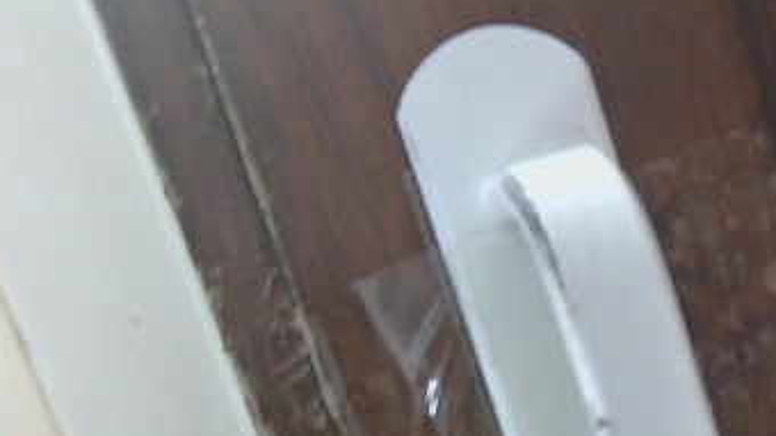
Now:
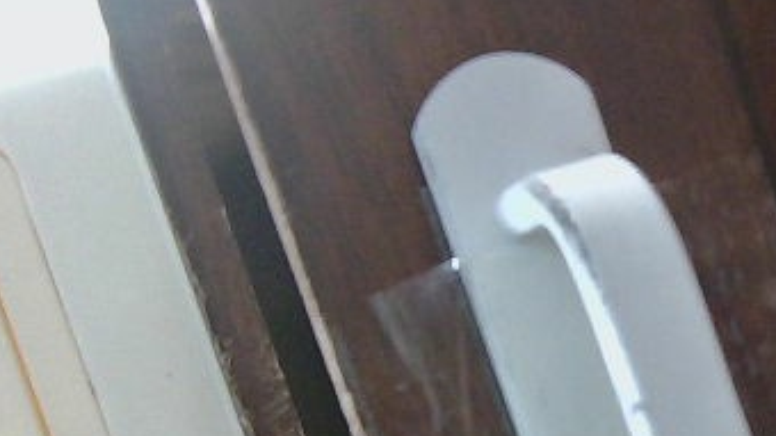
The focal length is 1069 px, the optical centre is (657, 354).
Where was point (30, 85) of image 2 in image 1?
out of view
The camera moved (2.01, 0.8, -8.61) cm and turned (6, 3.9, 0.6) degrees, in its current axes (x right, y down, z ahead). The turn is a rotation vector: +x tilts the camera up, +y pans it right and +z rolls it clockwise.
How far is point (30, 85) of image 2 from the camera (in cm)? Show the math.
Same point in image 1: out of view, so can't triangulate
Depth by eye ~ 24.1 cm
